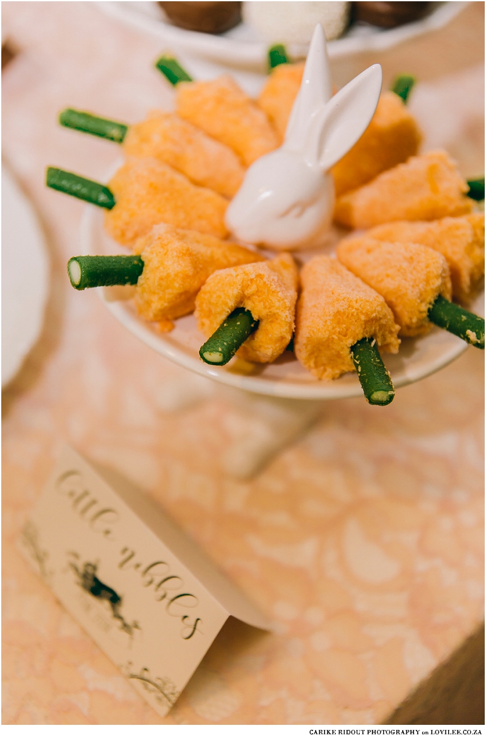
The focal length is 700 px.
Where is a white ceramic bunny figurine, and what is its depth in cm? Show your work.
Position in the image: (303, 159)
Edges: (261, 243), (372, 65)
Apparent size = sqrt((372 - 261)**2 + (243 - 65)**2) = 210 px
Actual size ~ 7.6 cm
Depth = focal length * actual size / apparent size = 700 * 7.6 / 210 = 25.3 cm
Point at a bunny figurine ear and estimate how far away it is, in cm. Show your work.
Position in the image: (310, 91)
Edges: (294, 149), (319, 23)
Apparent size = sqrt((319 - 294)**2 + (149 - 23)**2) = 128 px
Actual size ~ 4.5 cm
Depth = focal length * actual size / apparent size = 700 * 4.5 / 128 = 24.6 cm
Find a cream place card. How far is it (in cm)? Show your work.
Position in the image: (129, 578)
Edges: (50, 478), (199, 662)
Apparent size = sqrt((199 - 50)**2 + (662 - 478)**2) = 237 px
Actual size ~ 9.1 cm
Depth = focal length * actual size / apparent size = 700 * 9.1 / 237 = 26.9 cm
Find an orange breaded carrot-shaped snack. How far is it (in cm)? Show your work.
Position in the image: (406, 195)
Edges: (334, 212), (463, 180)
Apparent size = sqrt((463 - 334)**2 + (212 - 180)**2) = 133 px
Actual size ~ 5.3 cm
Depth = focal length * actual size / apparent size = 700 * 5.3 / 133 = 27.9 cm
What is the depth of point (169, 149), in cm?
27.2
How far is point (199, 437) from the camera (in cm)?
34.7
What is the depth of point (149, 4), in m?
0.343
